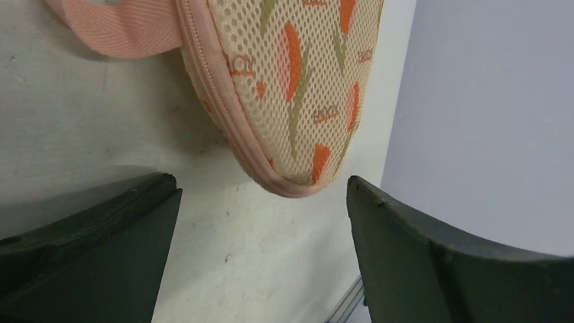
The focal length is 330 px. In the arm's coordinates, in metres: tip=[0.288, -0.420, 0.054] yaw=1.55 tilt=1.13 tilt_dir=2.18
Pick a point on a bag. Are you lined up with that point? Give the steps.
Bag: at (268, 17)
Where the gripper would land if lowered vertically: (258, 181)
Offset right in the image: about -0.010 m (measured in the arm's xy plane; from this camera angle, the point appears right of the landing spot)
Offset up in the image: about 0.069 m
Image right, in the arm's axes = (cos(yaw), sin(yaw)) = (cos(1.55), sin(1.55)) = (0.021, 1.000)
Image up, in the arm's axes = (-sin(yaw), cos(yaw)) = (-1.000, 0.021)
Move = offset right * image right + offset up * image up = -0.010 * (0.021, 1.000) + 0.069 * (-1.000, 0.021) = (-0.069, -0.009) m
New position = tip + move = (0.288, -0.420) + (-0.069, -0.009) = (0.219, -0.429) m
Length of the move = sqrt((-0.069)^2 + (-0.009)^2) = 0.070 m
Lined up (within 0.02 m)? 0.070 >= 0.02, so no
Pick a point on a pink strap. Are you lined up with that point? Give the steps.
Pink strap: at (131, 30)
Where the gripper would land if lowered vertically: (258, 181)
Offset right in the image: about -0.044 m
Offset up in the image: about 0.064 m
Image right, in the arm's axes = (cos(yaw), sin(yaw)) = (cos(1.55), sin(1.55)) = (0.021, 1.000)
Image up, in the arm's axes = (-sin(yaw), cos(yaw)) = (-1.000, 0.021)
Move = offset right * image right + offset up * image up = -0.044 * (0.021, 1.000) + 0.064 * (-1.000, 0.021) = (-0.065, -0.043) m
New position = tip + move = (0.288, -0.420) + (-0.065, -0.043) = (0.223, -0.463) m
Length of the move = sqrt((-0.065)^2 + (-0.043)^2) = 0.078 m
Lined up (within 0.02 m)? 0.078 >= 0.02, so no
